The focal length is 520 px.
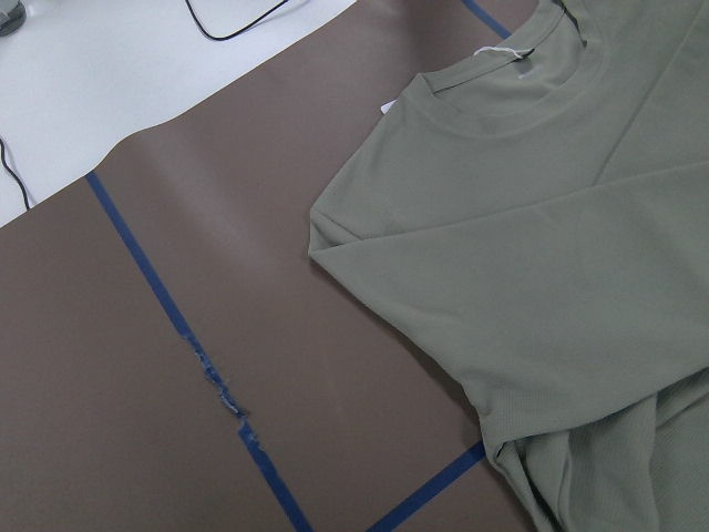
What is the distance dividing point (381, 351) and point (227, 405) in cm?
12.2

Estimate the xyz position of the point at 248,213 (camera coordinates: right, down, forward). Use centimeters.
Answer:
(-9.3, -4.8, 44.9)

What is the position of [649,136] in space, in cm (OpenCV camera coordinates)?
(24.7, -11.1, 43.1)

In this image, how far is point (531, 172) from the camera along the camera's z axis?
1.419 feet

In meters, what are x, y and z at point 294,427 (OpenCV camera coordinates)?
(-0.045, 0.116, 0.376)

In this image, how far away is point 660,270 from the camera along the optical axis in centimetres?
38.5

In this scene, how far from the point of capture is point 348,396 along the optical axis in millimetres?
380

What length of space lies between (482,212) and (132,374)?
30.9 centimetres

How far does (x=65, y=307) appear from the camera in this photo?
1.425ft

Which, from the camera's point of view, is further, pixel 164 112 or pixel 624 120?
pixel 164 112

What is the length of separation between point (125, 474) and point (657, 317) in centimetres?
40.3

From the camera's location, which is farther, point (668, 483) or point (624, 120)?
point (624, 120)

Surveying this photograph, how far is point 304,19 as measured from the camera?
0.675 metres

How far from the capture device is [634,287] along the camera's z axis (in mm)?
383

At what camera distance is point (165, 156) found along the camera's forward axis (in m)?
0.482

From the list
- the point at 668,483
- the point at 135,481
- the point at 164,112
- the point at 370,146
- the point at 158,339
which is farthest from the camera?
the point at 164,112

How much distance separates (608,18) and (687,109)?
0.120 m

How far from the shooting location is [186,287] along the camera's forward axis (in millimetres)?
429

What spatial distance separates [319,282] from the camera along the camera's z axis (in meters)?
0.417

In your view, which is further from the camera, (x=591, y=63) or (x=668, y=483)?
(x=591, y=63)

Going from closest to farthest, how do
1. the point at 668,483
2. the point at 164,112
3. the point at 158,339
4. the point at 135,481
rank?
the point at 668,483 → the point at 135,481 → the point at 158,339 → the point at 164,112

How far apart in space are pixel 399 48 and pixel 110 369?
15.30 inches

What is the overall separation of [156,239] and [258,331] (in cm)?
12.9
